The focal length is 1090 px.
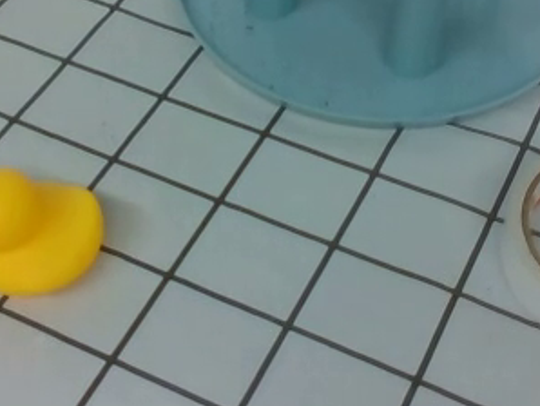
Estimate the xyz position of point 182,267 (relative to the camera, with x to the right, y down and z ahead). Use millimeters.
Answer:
(-28, 21, 355)

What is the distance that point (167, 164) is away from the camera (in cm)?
38.0

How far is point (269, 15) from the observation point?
1.388 ft

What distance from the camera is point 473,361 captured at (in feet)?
1.103

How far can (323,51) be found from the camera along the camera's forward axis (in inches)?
16.18

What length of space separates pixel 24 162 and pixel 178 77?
6.7 cm

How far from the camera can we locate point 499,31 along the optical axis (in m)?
0.416

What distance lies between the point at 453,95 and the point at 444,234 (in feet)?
0.194

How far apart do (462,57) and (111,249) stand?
15.0 centimetres

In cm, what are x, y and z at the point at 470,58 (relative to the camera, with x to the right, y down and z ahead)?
(7.4, -5.4, 40.7)

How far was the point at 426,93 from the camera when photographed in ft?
1.301

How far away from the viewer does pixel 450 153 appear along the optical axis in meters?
0.384

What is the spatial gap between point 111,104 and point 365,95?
0.304ft

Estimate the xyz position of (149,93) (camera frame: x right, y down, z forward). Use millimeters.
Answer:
(-45, -41, 402)

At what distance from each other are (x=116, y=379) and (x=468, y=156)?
14.5 cm

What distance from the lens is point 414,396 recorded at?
1.080 ft

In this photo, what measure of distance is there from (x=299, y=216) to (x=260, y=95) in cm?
5.7

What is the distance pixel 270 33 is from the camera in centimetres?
41.9
